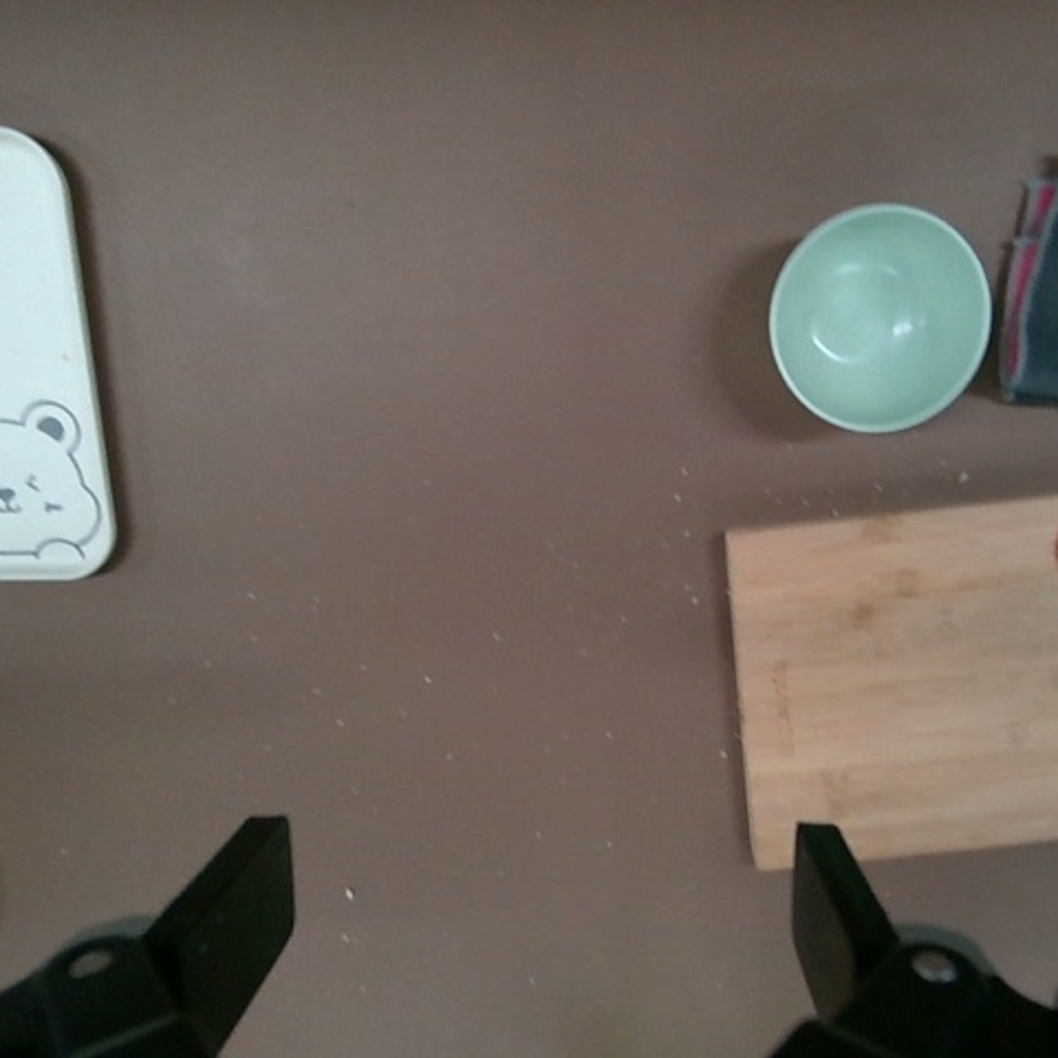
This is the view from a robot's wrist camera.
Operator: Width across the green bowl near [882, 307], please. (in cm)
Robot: Roughly 11.7 cm.
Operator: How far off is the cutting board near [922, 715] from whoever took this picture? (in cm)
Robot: The camera is 55.1 cm from the cutting board near [922, 715].
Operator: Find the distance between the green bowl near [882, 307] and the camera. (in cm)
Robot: Close to 49.6 cm.
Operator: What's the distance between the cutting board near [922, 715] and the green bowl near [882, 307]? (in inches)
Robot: Best guess: 10.2 in.
